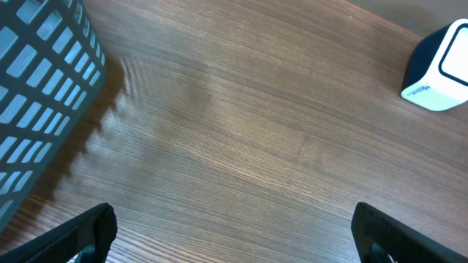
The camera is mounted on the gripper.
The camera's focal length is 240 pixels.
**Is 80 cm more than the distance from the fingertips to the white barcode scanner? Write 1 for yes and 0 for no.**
1

